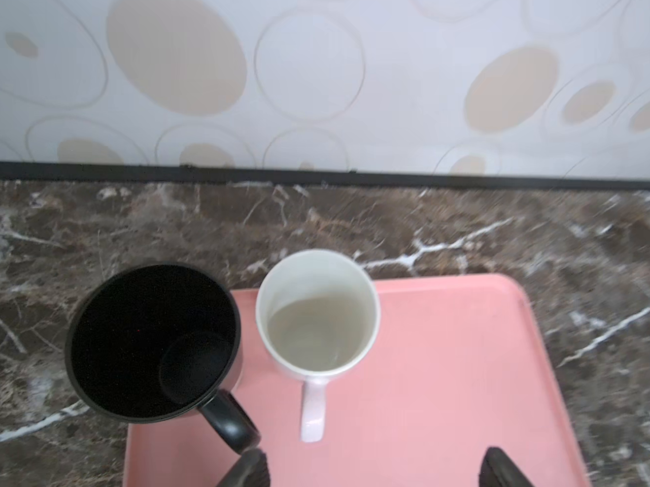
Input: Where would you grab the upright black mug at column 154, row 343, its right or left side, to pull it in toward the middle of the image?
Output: right
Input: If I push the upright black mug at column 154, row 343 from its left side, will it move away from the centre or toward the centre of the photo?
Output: toward the centre
